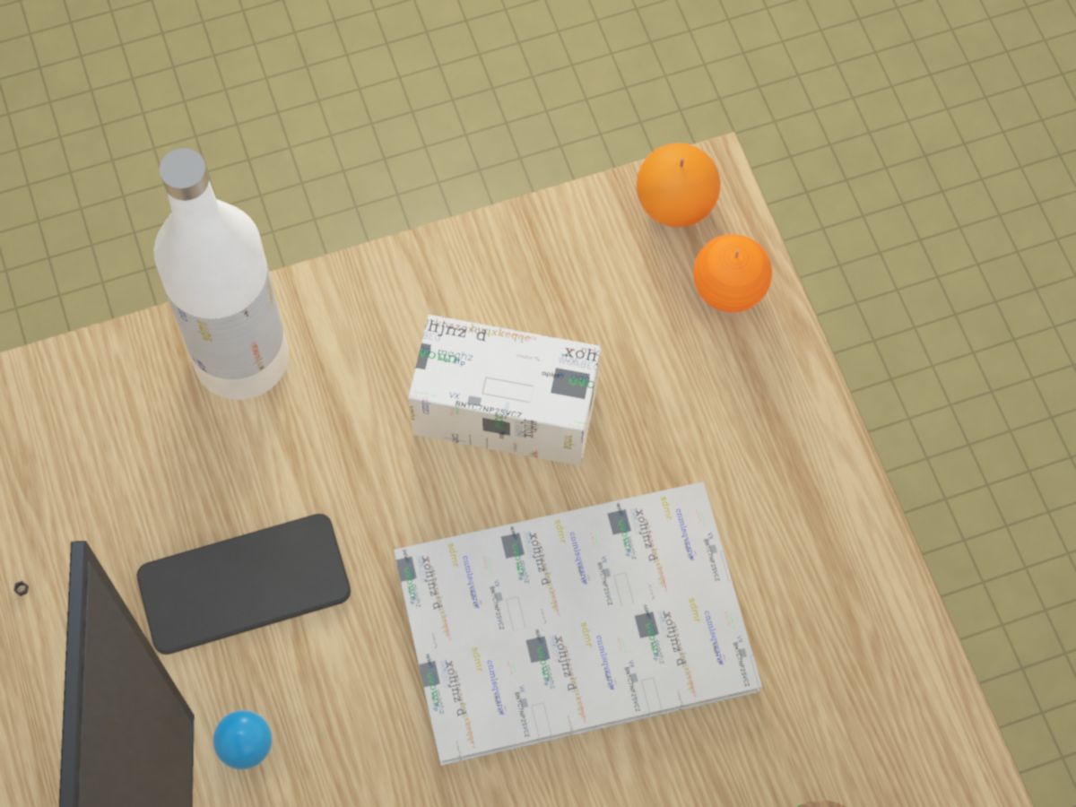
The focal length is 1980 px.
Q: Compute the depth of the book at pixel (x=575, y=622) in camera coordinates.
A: 1.48 meters
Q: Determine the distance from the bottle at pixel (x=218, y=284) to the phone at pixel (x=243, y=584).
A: 0.25 meters
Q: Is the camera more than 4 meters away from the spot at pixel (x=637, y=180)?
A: no
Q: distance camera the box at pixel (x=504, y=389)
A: 1.49 meters
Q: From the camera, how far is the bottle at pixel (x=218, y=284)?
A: 1.38 meters
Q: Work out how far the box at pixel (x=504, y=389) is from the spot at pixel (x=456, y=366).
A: 0.04 meters
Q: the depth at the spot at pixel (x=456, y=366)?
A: 1.49 meters
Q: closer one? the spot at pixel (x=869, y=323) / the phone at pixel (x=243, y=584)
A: the phone at pixel (x=243, y=584)
